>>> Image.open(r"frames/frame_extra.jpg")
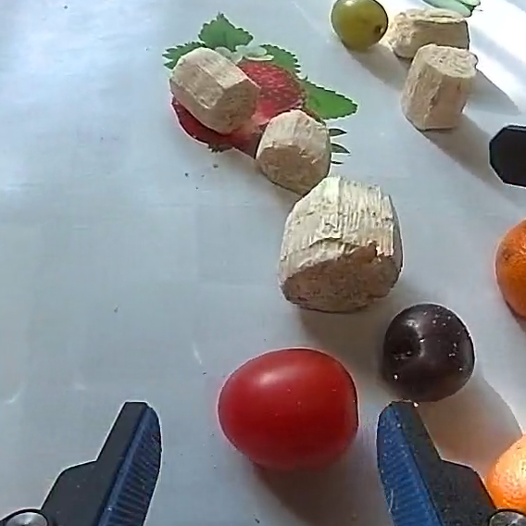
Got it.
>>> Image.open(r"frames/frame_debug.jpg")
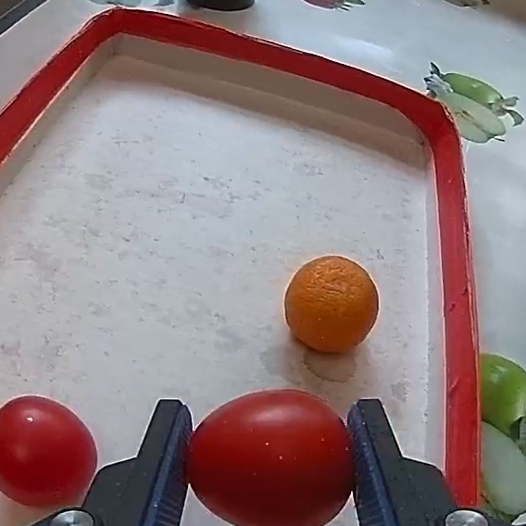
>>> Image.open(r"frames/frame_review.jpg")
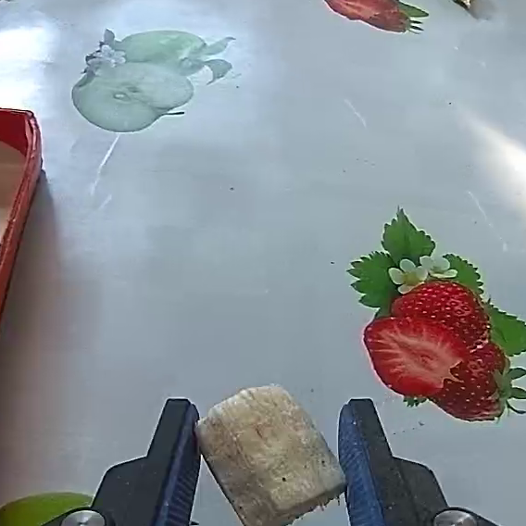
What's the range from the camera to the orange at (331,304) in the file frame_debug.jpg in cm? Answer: 19.7 centimetres
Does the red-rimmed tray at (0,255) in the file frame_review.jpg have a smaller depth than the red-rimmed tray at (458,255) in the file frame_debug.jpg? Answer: yes
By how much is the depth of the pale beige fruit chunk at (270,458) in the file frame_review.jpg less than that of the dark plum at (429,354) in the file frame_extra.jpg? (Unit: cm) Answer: 4.6 centimetres
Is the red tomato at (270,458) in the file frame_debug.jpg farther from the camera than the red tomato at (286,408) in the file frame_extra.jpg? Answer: no
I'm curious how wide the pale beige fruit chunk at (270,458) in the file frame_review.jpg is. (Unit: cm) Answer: 2.2 centimetres
